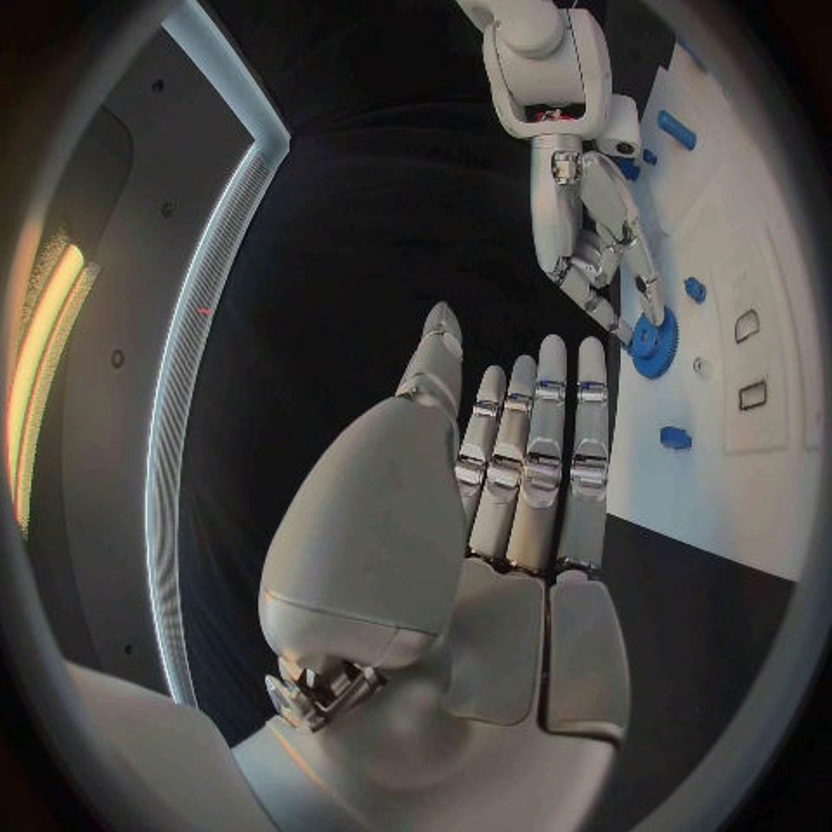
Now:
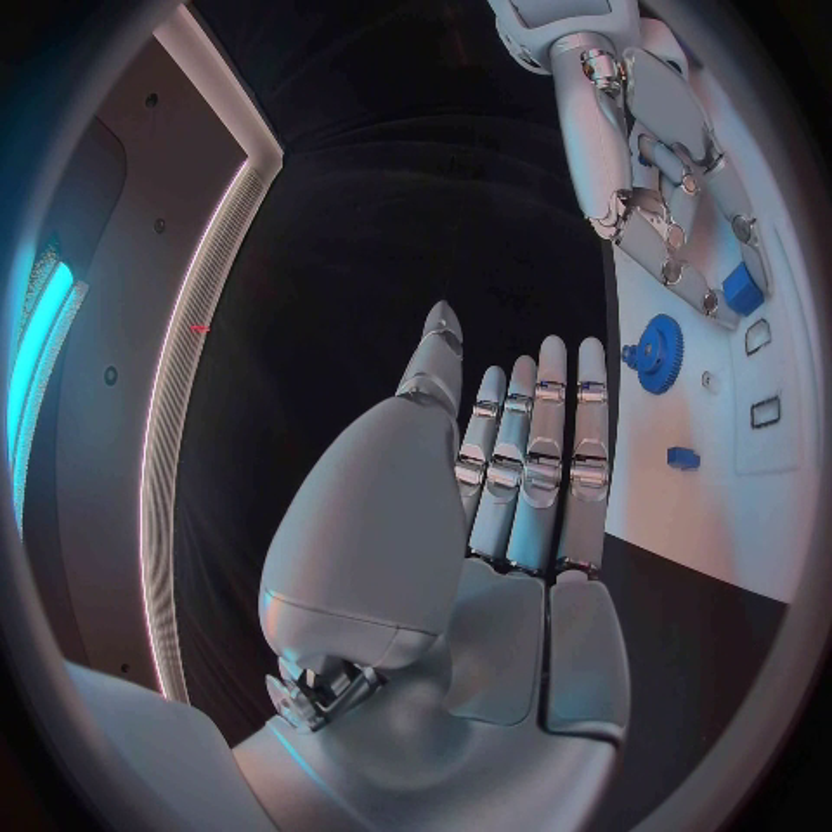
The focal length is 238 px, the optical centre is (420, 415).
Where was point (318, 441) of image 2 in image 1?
[324, 421]
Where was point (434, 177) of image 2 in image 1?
[442, 165]
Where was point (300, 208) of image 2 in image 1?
[308, 193]
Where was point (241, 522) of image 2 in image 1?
[247, 501]
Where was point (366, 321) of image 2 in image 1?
[374, 305]
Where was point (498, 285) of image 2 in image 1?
[504, 274]
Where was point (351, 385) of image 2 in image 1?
[358, 367]
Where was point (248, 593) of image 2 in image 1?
[253, 577]
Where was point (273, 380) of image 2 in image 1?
[280, 361]
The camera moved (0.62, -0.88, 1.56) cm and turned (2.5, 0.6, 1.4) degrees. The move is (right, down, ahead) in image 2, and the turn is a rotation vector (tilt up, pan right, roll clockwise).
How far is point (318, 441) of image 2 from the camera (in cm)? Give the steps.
In image 1: (324, 421)
Lens distortion: small
Corrected for the turn = (324, 421) rotated by (-2.5, -0.6, -1.4) degrees = (321, 434)
Parallax in y = 434 - 441 = -7 px, too small to triangulate
Depth by eye ≈ 58.9 cm
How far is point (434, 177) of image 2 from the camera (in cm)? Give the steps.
In image 1: (442, 165)
Lens distortion: small
Corrected for the turn = (442, 165) rotated by (-2.5, -0.6, -1.4) degrees = (433, 186)
Parallax in y = 186 - 177 = 9 px, too small to triangulate
Depth by eye ≈ 69.1 cm
